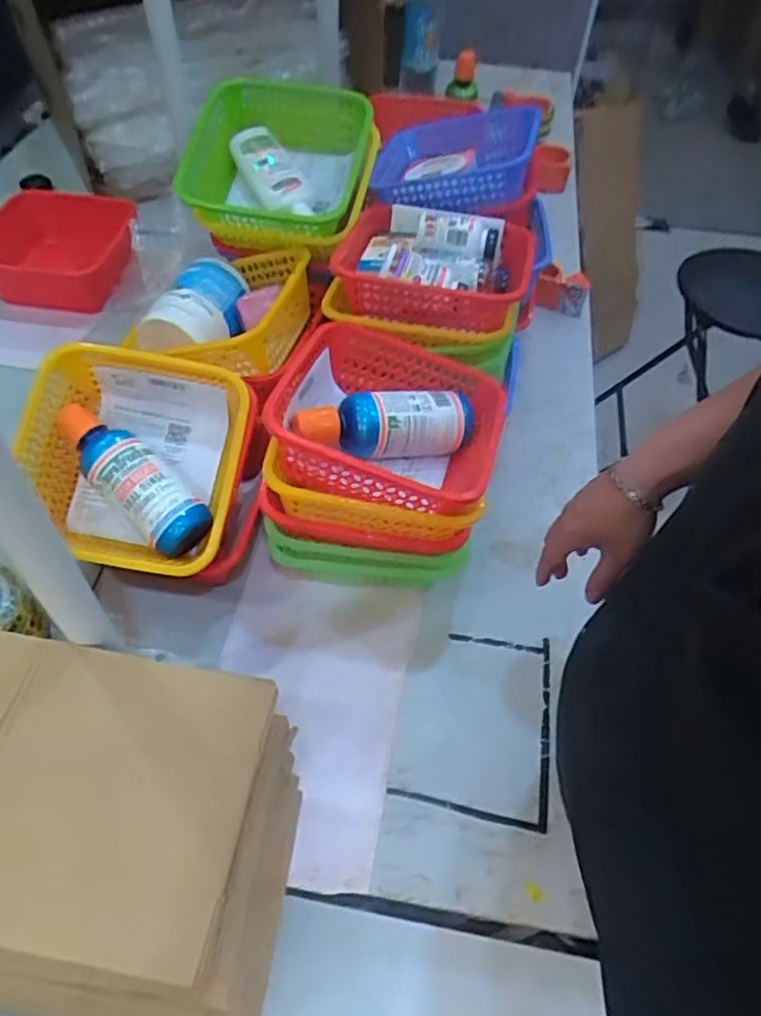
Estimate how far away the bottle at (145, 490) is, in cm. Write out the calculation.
Edges: (61, 409), (197, 546)
Actual size ~ 20.5 cm
Apparent size = sqrt((197 - 61)**2 + (546 - 409)**2) = 193 px
Focal length ~ 670 px
Depth = focal length * actual size / apparent size = 670 * 20.5 / 193 = 71.2 cm
